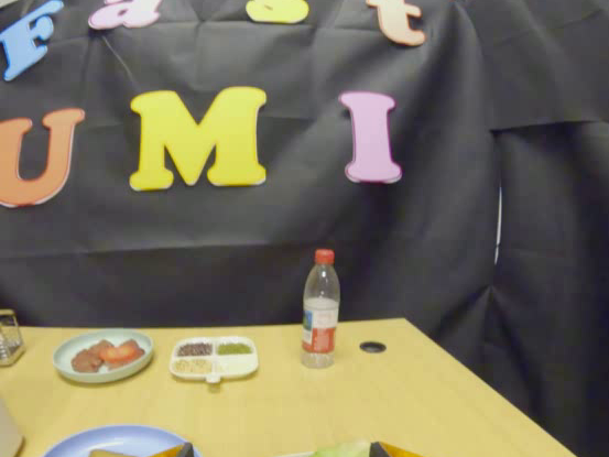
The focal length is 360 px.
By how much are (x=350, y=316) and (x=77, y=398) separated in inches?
29.87

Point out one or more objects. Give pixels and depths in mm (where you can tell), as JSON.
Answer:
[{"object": "pale green plate", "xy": [104, 356], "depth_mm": 531}, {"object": "light wooden table", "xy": [293, 405], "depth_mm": 459}, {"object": "small wire holder", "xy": [0, 335]}, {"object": "small divided dish", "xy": [214, 359], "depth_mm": 572}, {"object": "plastic water bottle", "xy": [321, 312]}]

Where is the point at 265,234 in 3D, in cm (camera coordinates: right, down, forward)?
(-9.9, 1.5, 91.3)

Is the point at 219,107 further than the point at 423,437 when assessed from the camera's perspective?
Yes

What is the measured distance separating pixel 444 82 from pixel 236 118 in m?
0.647

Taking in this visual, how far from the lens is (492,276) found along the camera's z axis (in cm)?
99.4

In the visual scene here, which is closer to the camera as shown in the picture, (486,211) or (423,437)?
(423,437)

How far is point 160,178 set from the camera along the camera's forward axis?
849mm

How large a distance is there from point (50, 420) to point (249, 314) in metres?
0.615

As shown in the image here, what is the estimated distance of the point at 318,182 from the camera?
93.9cm

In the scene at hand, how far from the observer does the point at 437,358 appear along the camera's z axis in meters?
0.618

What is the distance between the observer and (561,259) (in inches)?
29.47

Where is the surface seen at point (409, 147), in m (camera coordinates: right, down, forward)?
(0.297, -0.279, 0.972)

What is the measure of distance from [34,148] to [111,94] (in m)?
0.269

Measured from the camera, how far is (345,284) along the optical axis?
38.39 inches

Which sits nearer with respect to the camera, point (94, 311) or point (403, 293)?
point (94, 311)

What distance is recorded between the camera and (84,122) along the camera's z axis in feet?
2.574

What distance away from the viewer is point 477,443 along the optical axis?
0.341m
